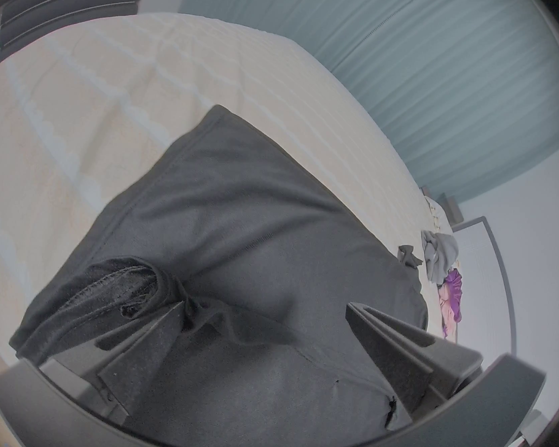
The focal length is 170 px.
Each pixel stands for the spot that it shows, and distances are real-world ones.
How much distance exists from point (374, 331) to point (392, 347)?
1.4cm

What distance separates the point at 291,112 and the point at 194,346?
0.337 meters

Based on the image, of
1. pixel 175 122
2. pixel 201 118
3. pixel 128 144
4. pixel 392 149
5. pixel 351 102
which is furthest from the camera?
pixel 392 149

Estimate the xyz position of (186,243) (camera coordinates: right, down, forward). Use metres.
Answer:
(-0.062, 0.013, 0.105)

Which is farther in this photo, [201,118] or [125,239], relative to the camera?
[201,118]

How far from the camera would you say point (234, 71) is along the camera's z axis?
0.229m

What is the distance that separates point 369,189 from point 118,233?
0.414 meters

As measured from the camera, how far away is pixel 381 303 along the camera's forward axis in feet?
0.752

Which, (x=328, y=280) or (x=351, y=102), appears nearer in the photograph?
(x=328, y=280)

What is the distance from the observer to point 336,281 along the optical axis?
0.184 meters

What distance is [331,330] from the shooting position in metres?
0.155

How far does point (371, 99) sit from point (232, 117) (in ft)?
4.790

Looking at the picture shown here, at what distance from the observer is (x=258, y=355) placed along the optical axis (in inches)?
4.09

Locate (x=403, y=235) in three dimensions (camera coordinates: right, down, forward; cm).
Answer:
(33.3, 3.1, 41.3)

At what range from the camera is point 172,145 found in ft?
0.416

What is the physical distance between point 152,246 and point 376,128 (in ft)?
3.752

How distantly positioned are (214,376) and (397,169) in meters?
0.934

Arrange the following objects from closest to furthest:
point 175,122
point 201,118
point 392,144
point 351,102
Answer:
point 175,122
point 201,118
point 351,102
point 392,144

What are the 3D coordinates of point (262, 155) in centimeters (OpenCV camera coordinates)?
(-1.8, -7.3, 18.0)

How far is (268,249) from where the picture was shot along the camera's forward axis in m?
0.147

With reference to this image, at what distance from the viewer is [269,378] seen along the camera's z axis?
0.332 feet

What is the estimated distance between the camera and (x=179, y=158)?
0.409ft

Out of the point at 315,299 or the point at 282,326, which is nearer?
the point at 282,326
